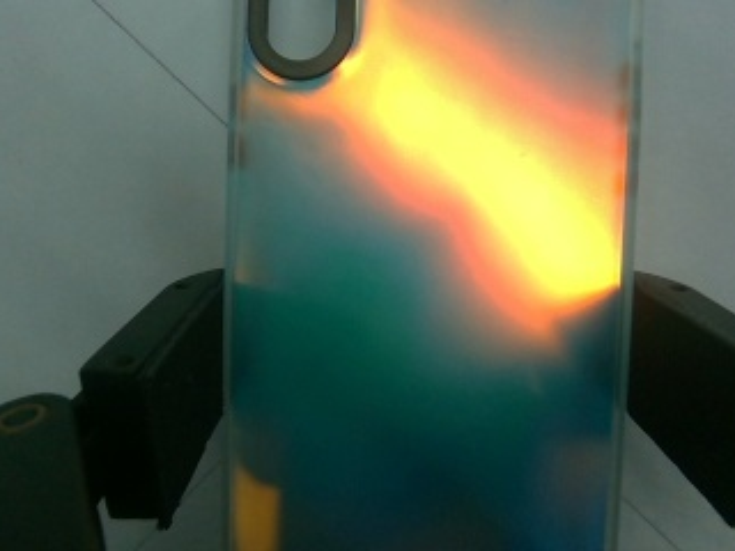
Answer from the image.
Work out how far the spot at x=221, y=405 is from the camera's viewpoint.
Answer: 3 in
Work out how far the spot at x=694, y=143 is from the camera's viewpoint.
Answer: 4 in
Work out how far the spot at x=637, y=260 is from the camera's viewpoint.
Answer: 4 in
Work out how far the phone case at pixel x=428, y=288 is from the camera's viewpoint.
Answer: 3 in
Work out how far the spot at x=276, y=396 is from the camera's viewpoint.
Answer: 3 in
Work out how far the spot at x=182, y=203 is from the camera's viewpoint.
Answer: 4 in
